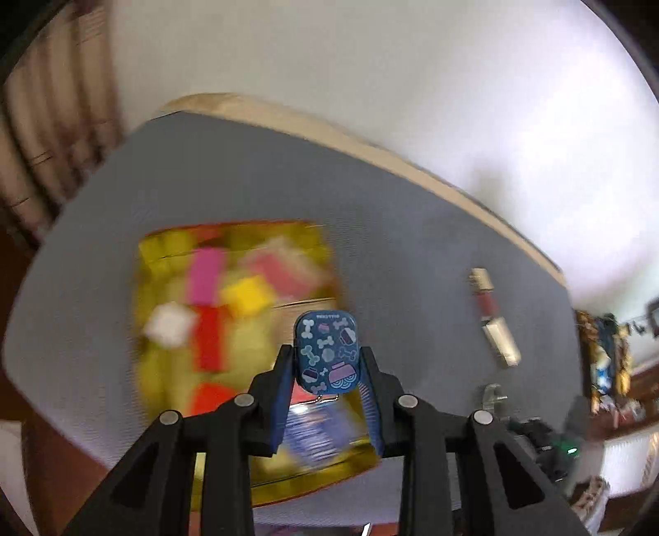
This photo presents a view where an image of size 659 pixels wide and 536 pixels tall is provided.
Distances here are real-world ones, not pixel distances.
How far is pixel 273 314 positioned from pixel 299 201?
0.171 m

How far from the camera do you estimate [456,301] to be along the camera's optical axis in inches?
13.46

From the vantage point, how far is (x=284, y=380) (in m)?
0.097

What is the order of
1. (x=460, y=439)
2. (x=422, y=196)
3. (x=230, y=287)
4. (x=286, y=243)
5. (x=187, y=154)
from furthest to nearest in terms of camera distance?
1. (x=422, y=196)
2. (x=187, y=154)
3. (x=286, y=243)
4. (x=230, y=287)
5. (x=460, y=439)

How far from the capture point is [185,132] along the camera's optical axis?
33.3cm

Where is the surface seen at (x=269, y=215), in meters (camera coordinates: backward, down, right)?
(-0.311, -0.086, -0.070)

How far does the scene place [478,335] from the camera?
0.330 m

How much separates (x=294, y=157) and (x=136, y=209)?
0.252 m

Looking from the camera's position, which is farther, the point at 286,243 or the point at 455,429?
the point at 286,243

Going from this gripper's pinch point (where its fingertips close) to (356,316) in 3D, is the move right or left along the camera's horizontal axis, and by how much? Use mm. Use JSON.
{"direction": "right", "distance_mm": 37}

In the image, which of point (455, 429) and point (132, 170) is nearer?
point (455, 429)

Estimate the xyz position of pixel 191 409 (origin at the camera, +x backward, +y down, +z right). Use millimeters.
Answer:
(-189, 116, -123)

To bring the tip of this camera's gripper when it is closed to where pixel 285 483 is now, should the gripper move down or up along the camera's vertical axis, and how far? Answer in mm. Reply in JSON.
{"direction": "down", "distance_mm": 134}

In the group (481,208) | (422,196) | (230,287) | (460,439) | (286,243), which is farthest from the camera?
(481,208)

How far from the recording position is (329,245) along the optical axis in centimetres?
31.6

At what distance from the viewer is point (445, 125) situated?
35.9 centimetres

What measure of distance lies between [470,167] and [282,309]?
1.534 ft

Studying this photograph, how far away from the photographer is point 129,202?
25.6 centimetres

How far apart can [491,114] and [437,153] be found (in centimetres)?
14.6

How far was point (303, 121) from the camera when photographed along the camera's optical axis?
412 mm

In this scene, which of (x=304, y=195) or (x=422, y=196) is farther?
(x=422, y=196)

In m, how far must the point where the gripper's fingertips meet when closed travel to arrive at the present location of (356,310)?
0.163

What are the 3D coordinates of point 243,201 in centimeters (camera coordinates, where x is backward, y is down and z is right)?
(-30.8, -10.6, -10.6)

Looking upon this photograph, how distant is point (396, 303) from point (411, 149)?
1.063 ft

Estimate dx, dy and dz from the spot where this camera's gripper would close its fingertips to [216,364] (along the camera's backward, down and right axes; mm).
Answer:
(-77, 39, -98)

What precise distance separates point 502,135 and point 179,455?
574 mm

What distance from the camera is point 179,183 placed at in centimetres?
29.2
